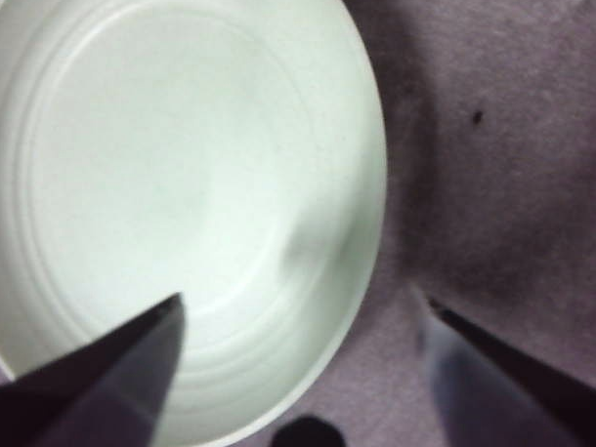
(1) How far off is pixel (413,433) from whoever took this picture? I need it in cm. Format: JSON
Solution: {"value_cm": 14.8}
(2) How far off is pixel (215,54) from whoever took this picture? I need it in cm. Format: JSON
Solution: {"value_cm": 16.6}
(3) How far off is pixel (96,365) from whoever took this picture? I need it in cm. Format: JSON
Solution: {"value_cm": 8.7}
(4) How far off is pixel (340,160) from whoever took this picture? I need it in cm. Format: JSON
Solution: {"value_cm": 13.8}
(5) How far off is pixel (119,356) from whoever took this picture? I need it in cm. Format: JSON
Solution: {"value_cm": 9.1}
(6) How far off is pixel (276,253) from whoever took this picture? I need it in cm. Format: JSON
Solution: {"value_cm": 15.9}
